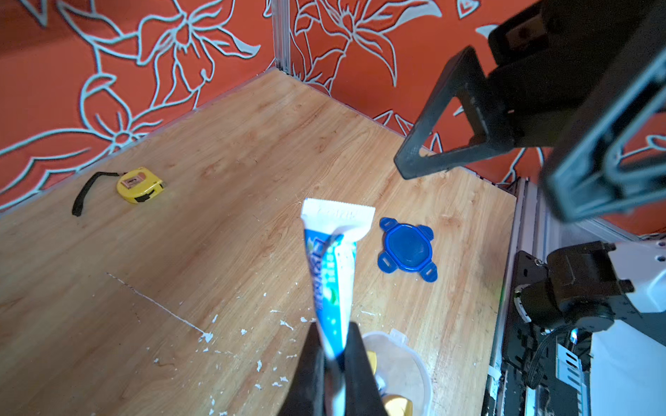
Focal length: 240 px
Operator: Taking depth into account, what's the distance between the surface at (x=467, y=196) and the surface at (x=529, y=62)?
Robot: approximately 17.2 inches
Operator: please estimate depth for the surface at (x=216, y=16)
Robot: approximately 20.4 inches
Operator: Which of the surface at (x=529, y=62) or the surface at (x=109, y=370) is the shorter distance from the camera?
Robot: the surface at (x=529, y=62)
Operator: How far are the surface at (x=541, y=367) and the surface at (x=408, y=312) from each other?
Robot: approximately 7.6 inches
